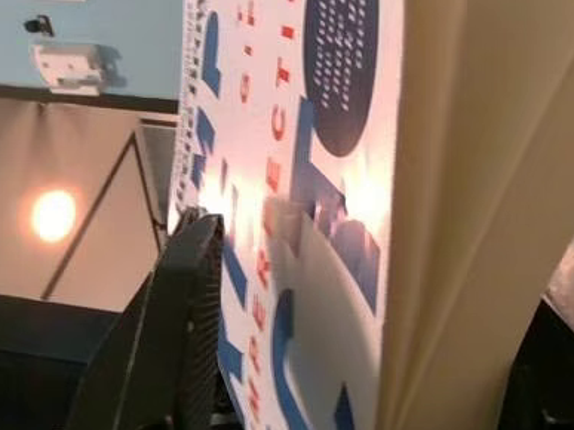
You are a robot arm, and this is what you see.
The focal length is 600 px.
How far away from the viewer does the spot at (195, 295) sit? A rough figure will do. Answer in a sentence.
=> That's 8 centimeters.
How far from the camera would you say the spot at (370, 144) is? A rough figure will do. Tell me briefly.
=> Roughly 7 centimeters from the viewpoint.
ok so the spot at (353, 310) and the spot at (310, 402), which one is further away from the camera in this shot
Answer in a sentence.
=> The spot at (310, 402), it's more distant.
Say the depth of the spot at (439, 169). A rough figure will do. Answer in a sentence.
=> It's about 6 centimeters away.
please estimate depth for the spot at (332, 343)
A rough figure will do. Tell me briefly.
=> 8 centimeters from the camera.
Guess how far the spot at (519, 396) is from the lens. A rough figure will do. Answer in a sentence.
=> The camera is 7 centimeters from the spot at (519, 396).
Distance from the spot at (310, 402) to the spot at (439, 169)? A rough figure will do. Tell me briefly.
=> 5 centimeters or so.
